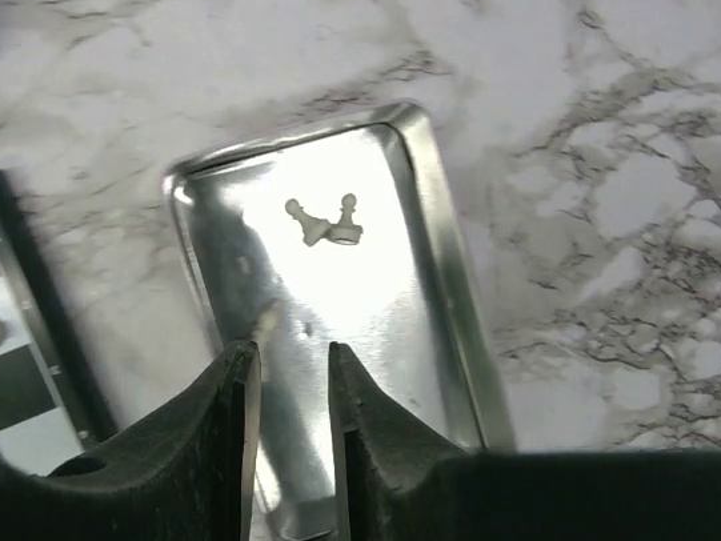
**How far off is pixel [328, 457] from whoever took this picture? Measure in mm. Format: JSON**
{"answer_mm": 287}

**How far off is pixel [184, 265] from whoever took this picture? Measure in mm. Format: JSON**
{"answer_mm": 272}

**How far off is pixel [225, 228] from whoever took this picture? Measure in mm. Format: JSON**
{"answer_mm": 273}

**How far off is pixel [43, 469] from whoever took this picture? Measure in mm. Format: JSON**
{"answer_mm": 247}

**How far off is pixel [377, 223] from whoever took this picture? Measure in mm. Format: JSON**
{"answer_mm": 287}

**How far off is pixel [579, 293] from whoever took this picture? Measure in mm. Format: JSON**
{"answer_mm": 312}

